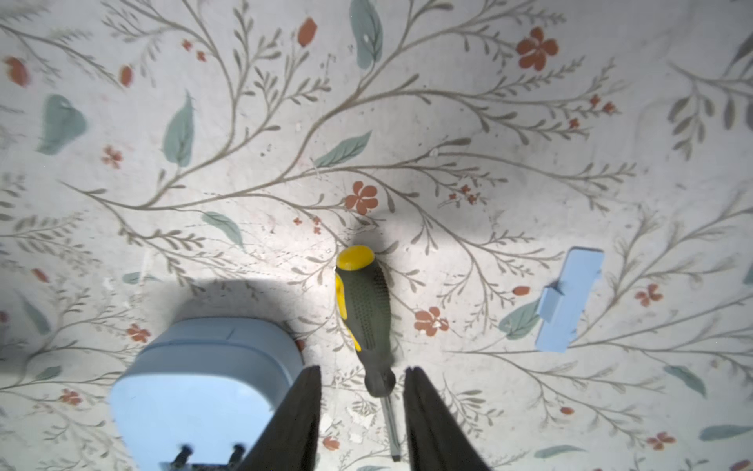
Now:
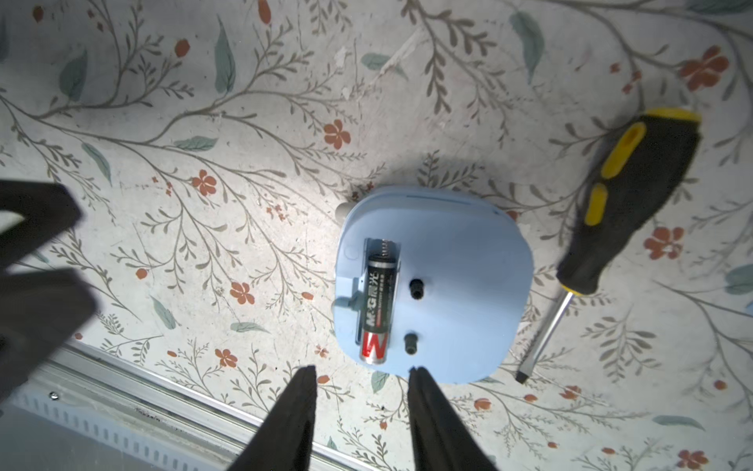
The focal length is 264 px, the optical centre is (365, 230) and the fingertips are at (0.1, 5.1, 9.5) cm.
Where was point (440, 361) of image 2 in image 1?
out of view
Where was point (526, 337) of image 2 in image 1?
[379, 426]
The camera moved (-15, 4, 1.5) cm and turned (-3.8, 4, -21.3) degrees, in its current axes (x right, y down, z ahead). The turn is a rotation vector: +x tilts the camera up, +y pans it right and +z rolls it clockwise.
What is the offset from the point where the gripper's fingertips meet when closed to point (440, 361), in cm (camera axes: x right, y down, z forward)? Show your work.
Match in image 1: out of view, so can't triangulate
Depth ~ 13.6 cm
Right of the camera ~ 3.9 cm
Down from the camera ~ 6.3 cm
Offset = (right, down, depth) - fingertips = (3.9, 6.3, 13.6) - (0.1, 5.1, 9.5) = (3.8, 1.2, 4.1) cm
Between the fingers? no
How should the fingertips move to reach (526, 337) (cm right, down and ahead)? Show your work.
Match in image 1: (379, 426)
Lens distortion: small
Corrected for the turn = (379, 426) rotated by (3.8, -4, 21.3) degrees = (294, 391)
Parallax in x = 294 - 526 = -232 px
Pixels from centre = 294 - 365 = -71 px
Depth = (focal length * move right - pixels from centre * move ahead) / parallax = (264 * (-15) - (-71) * 1.5) / (-232) = (-3960 - (-106.5)) / (-232) = -3853.5 / (-232) = 16.6 cm
Right of the camera ~ 10.2 cm
Down from the camera ~ 6.3 cm
Offset = (right, down, depth) - fingertips = (10.2, 6.3, 16.6) - (0.1, 5.1, 9.5) = (10.1, 1.2, 7.1) cm
Between the fingers? no
